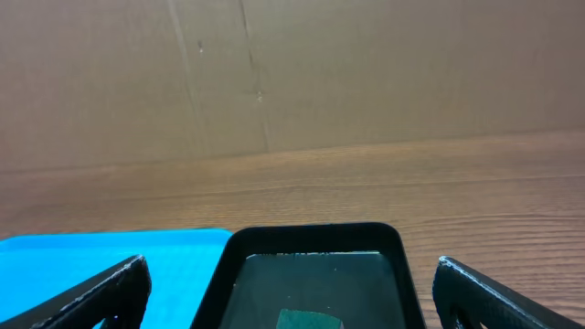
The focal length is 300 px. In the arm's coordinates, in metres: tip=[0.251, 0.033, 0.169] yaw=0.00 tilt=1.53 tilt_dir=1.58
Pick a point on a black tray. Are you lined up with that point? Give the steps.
Black tray: at (324, 269)
Spot straight below the gripper: below the image
Error right in the image ≈ 0.010 m
Error up in the image ≈ 0.172 m
Image right, in the arm's axes = (cos(yaw), sin(yaw)) = (cos(0.00), sin(0.00)) = (1.000, 0.000)
Image up, in the arm's axes = (-sin(yaw), cos(yaw)) = (0.000, 1.000)
Move = error right × image right + error up × image up = 0.010 × (1.000, 0.000) + 0.172 × (0.000, 1.000) = (0.010, 0.172) m
New position = tip + move = (0.251, 0.033) + (0.010, 0.172) = (0.261, 0.205) m
Length of the move = √(0.010² + 0.172²) = 0.172 m
Lined up (within 0.02 m)? 0.172 ≥ 0.02, so no
